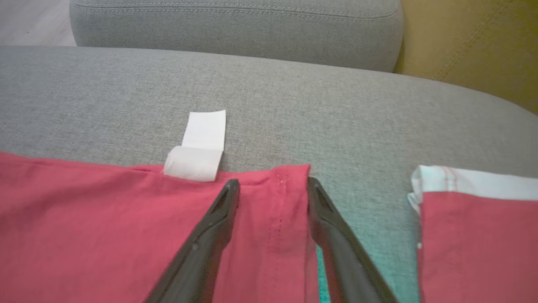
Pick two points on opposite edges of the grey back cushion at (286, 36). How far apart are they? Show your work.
Physical size ≈ 52.2 cm
Edges: (74, 36), (402, 36)
Size in the image = 402 - 74 = 328 px
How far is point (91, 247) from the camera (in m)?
0.094
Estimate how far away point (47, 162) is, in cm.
11.4
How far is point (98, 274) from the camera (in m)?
0.089
